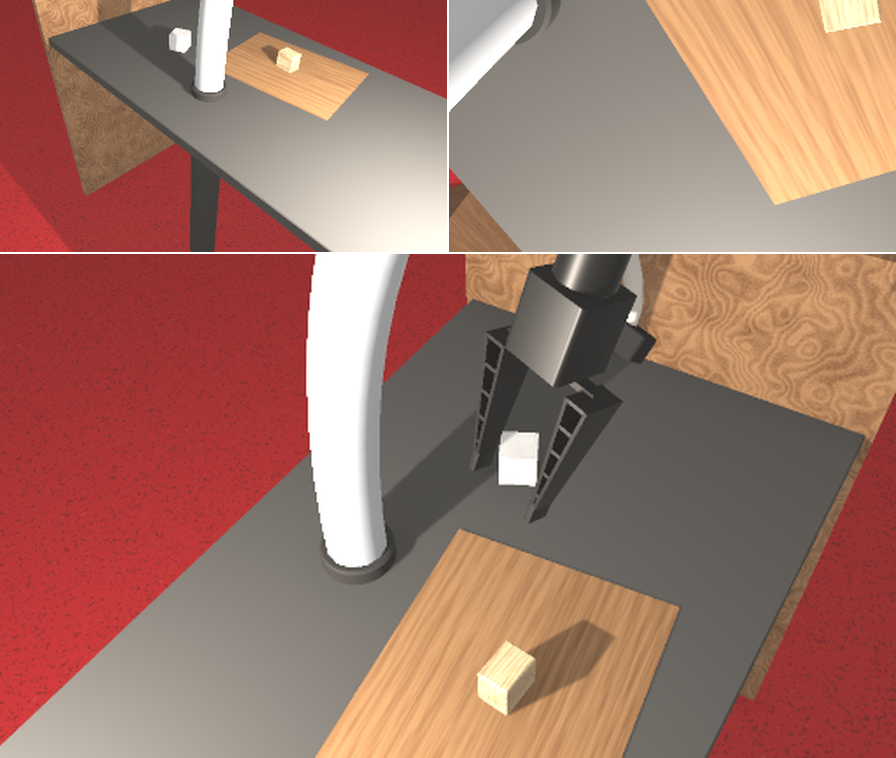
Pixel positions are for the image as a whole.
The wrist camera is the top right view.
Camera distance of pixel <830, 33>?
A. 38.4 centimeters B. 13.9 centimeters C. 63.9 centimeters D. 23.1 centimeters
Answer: A
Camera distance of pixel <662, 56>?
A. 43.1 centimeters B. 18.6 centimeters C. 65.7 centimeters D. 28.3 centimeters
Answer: A
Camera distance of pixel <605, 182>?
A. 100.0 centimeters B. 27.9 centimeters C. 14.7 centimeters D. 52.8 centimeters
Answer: D
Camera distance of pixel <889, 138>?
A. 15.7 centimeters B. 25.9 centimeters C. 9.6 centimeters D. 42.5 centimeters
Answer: D
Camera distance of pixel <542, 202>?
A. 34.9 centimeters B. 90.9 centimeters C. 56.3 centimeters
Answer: C
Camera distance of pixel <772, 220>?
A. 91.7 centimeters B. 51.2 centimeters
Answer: B
